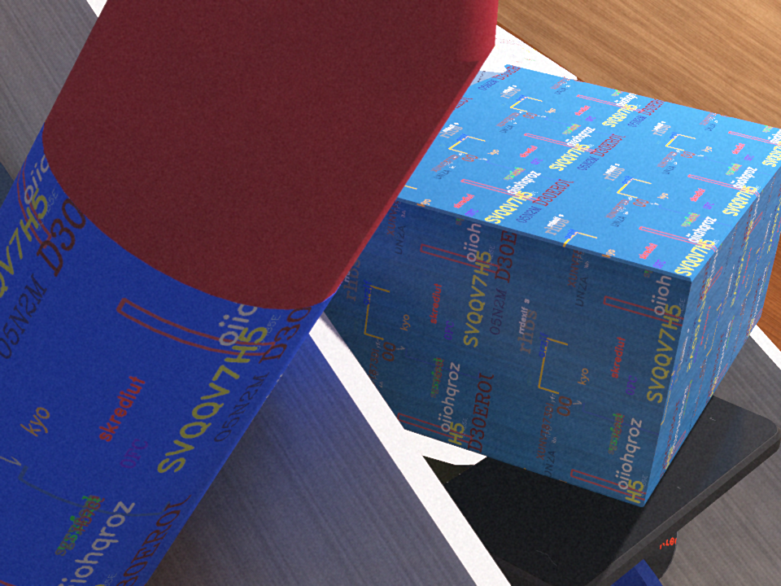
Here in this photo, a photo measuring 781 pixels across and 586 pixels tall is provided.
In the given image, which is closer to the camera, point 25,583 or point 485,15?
point 485,15

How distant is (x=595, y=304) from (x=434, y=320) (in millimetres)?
52

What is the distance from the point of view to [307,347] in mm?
469

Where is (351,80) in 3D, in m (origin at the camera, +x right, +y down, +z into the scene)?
(-0.009, -0.048, 0.359)

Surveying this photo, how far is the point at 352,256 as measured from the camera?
0.407 m

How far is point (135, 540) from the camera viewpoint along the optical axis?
1.437ft

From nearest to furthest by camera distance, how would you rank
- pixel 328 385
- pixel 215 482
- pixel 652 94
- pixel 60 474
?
pixel 60 474 → pixel 328 385 → pixel 215 482 → pixel 652 94

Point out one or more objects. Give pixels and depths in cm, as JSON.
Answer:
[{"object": "box", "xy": [567, 277], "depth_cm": 46.9}]

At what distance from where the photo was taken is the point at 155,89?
368 millimetres

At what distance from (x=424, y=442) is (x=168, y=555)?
7.74 inches

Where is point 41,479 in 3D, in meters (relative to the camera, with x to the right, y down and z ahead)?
(-0.091, 0.049, 0.416)

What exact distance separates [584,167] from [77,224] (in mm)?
202

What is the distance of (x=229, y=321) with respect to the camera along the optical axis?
15.50 inches

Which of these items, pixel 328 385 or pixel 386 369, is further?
pixel 386 369

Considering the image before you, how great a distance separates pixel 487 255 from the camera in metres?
0.478

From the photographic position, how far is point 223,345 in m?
0.399

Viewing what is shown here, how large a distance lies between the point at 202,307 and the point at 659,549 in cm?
30.8

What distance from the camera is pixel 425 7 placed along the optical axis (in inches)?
14.11
